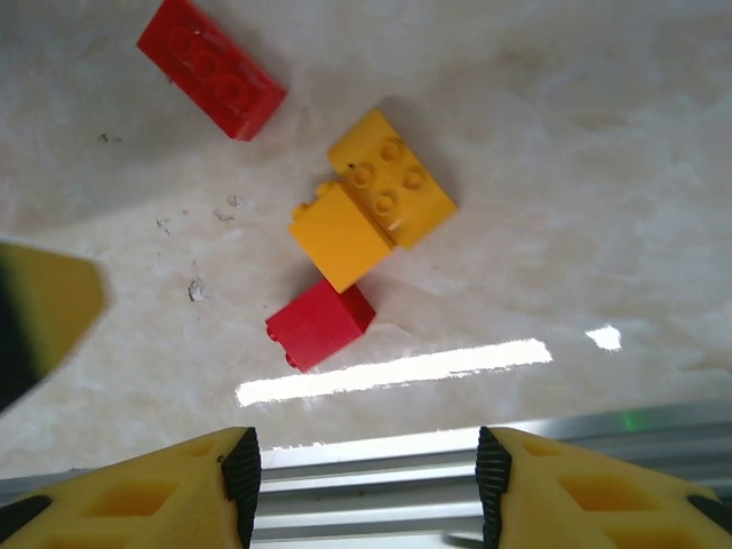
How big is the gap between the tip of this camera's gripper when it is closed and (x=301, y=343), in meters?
0.123

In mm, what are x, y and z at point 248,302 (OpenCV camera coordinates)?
(-65, 13, 250)

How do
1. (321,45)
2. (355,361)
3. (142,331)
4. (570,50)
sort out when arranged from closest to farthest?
(570,50)
(321,45)
(355,361)
(142,331)

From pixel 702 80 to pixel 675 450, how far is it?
0.566 feet

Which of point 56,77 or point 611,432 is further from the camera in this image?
point 56,77

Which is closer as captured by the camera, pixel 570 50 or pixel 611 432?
pixel 570 50

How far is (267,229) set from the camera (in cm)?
23.9

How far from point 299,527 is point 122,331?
0.533ft

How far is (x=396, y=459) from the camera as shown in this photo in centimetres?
25.3

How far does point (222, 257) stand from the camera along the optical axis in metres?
0.247

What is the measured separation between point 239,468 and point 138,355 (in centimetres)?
22.3

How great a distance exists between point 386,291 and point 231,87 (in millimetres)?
121

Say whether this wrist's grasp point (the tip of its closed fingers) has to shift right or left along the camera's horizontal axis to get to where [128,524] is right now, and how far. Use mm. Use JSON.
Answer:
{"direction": "left", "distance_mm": 31}

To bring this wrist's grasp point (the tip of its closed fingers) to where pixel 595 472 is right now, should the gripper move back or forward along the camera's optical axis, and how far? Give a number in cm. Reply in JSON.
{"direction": "back", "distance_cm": 2.3}

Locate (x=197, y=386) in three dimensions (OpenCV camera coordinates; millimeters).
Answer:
(-101, 64, 268)

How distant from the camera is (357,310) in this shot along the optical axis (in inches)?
8.49

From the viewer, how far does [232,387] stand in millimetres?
263

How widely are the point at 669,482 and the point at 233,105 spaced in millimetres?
206

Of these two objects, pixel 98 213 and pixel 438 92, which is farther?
pixel 98 213

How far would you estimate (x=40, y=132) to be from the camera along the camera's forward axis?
0.834 ft

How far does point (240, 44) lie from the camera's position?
0.221m

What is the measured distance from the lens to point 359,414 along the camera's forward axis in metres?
0.250

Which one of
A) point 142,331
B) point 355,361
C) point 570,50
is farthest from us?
point 142,331

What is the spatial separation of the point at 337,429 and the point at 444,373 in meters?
0.070

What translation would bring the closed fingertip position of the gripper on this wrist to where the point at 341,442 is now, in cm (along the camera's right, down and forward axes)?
(-1.5, 5.7, 16.3)

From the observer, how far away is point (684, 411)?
8.48 inches

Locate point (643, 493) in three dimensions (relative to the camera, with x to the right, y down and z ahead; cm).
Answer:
(4.0, 3.1, 6.4)
